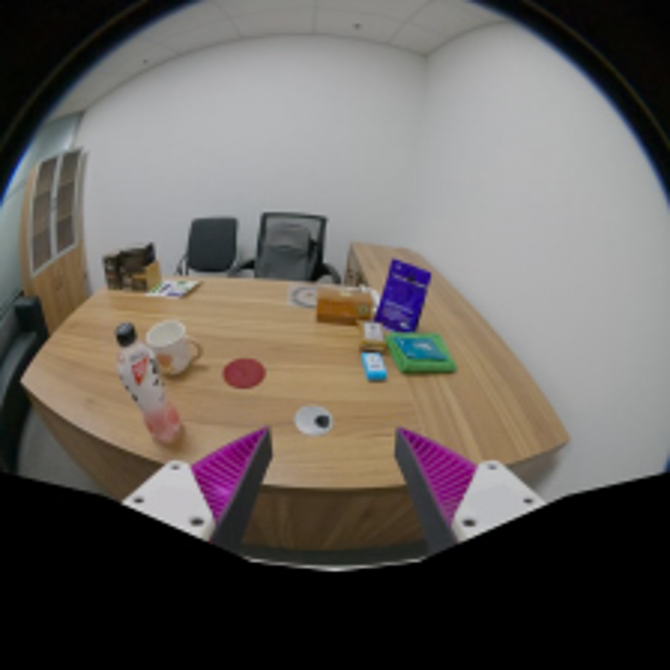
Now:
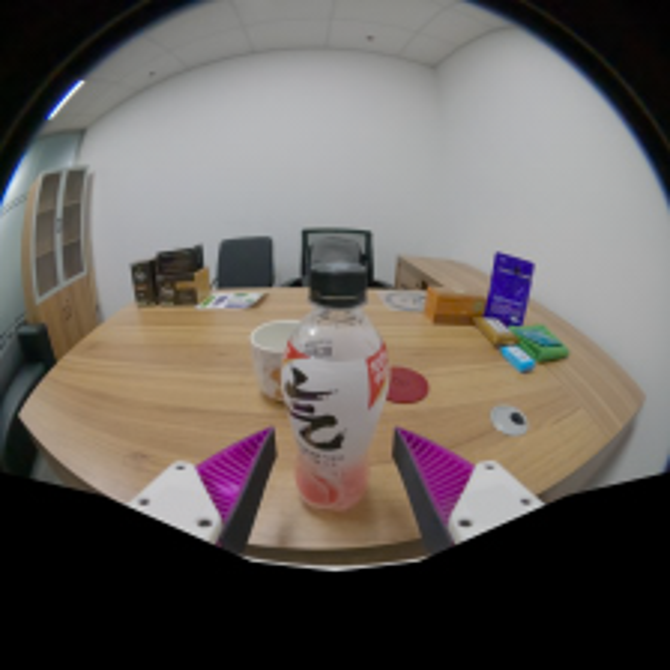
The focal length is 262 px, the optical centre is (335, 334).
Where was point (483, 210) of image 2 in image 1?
[441, 205]
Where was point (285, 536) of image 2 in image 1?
[138, 449]
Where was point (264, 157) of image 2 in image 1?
[238, 141]
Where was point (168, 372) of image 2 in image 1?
[115, 348]
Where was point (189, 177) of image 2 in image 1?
[170, 160]
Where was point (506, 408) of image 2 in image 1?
[318, 410]
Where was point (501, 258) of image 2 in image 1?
[396, 265]
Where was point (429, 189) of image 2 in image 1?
[398, 178]
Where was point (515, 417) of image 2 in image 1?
[322, 419]
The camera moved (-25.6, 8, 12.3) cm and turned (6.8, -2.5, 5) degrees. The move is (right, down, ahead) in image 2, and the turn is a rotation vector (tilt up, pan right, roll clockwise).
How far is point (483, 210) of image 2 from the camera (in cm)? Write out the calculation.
Match in image 1: (441, 205)
Lens distortion: too large to triangulate
Estimated depth ≈ 123.9 cm
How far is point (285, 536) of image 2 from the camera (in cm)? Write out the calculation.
Match in image 1: (138, 449)
Lens distortion: too large to triangulate
Estimated depth ≈ 17.3 cm
